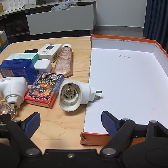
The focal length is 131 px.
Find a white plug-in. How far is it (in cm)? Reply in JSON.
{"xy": [75, 97], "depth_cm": 23.0}
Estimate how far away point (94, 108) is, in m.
0.244
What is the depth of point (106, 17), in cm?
147.7
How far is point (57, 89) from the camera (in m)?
0.271
